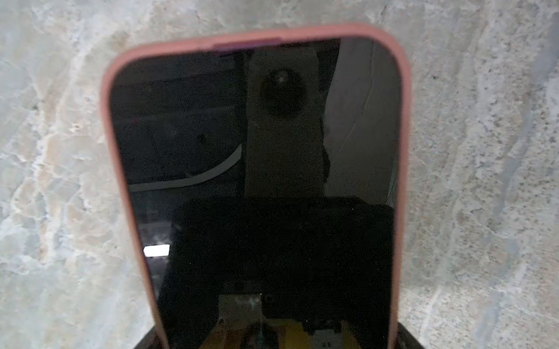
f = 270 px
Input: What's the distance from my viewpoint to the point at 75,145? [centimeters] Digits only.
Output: 11.3
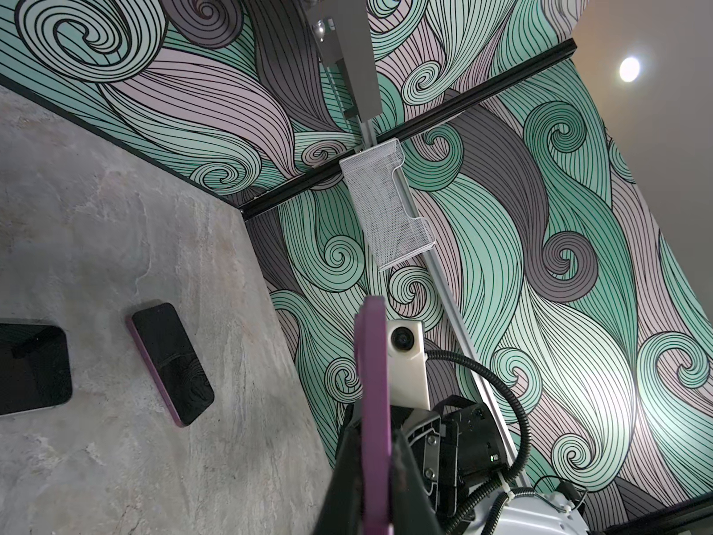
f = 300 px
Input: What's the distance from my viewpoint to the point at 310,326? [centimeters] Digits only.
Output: 81.6
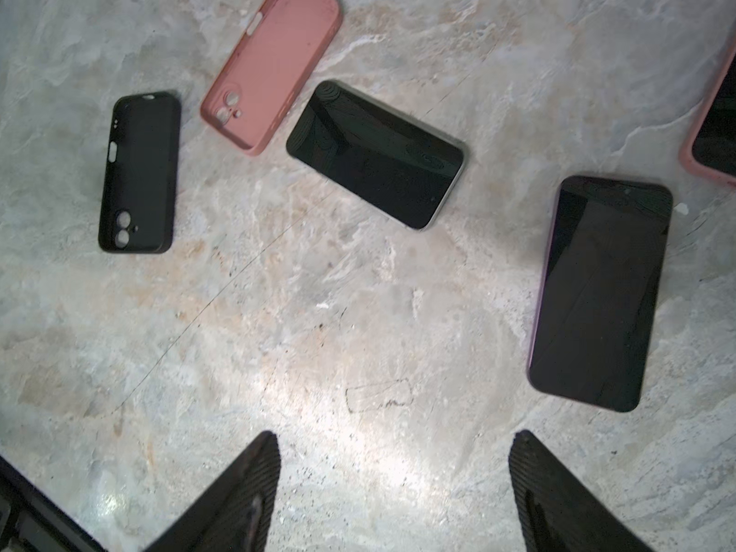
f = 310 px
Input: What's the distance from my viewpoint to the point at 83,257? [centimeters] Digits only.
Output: 34.8
